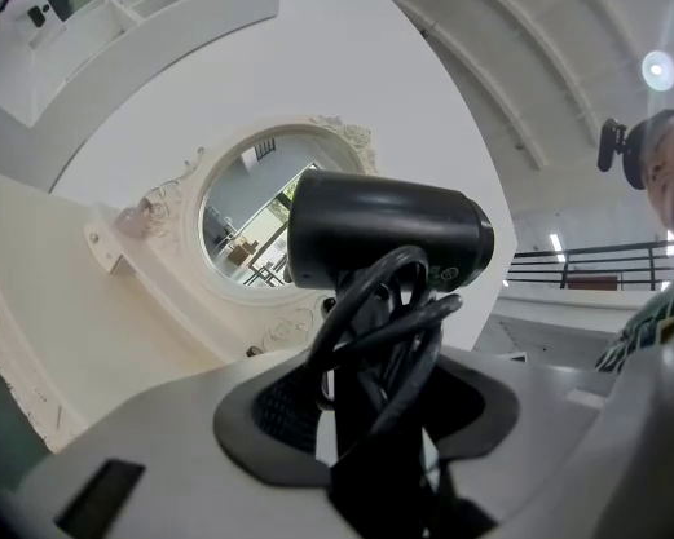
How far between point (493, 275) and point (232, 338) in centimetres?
116.8

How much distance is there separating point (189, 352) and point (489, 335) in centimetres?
445.6

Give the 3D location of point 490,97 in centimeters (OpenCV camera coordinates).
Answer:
(317.1, -357.5, 240.3)

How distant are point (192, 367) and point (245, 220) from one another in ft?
1.462

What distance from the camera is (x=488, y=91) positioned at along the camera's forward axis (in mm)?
2336

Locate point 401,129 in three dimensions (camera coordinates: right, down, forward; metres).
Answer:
(0.259, -0.578, 0.658)

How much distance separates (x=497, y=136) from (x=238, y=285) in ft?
17.604

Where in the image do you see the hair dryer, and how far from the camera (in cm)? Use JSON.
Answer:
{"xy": [383, 232], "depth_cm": 10.1}

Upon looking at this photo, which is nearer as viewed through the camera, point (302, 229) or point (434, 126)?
point (302, 229)

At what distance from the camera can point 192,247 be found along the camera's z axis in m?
0.499

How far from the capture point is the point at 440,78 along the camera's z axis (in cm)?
73.2

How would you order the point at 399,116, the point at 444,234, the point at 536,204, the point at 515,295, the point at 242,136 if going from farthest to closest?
the point at 536,204, the point at 515,295, the point at 399,116, the point at 242,136, the point at 444,234

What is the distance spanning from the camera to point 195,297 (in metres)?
0.515

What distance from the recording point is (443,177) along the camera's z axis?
72.4cm

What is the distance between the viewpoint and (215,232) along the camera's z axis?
565mm

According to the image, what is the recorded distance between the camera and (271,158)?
1.947 ft

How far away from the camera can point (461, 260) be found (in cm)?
10.1

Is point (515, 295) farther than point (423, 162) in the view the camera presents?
Yes
